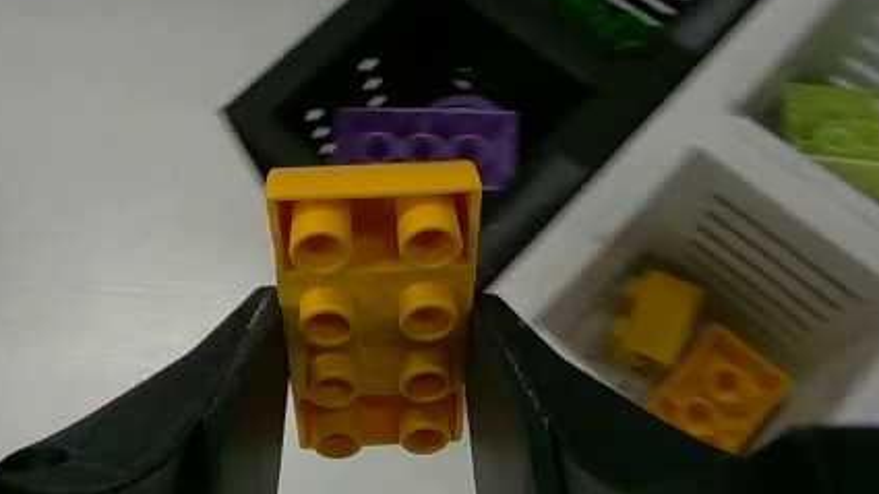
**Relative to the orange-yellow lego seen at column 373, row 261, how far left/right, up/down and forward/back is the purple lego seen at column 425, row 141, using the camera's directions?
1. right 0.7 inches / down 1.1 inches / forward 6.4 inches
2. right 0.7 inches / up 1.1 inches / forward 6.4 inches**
2

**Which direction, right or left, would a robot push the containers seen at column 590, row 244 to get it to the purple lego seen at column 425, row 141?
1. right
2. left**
2

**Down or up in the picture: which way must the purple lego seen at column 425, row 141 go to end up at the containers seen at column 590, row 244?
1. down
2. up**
1

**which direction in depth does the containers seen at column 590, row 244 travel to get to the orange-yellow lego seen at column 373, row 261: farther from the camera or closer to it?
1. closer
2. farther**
1

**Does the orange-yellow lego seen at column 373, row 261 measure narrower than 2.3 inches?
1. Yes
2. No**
1

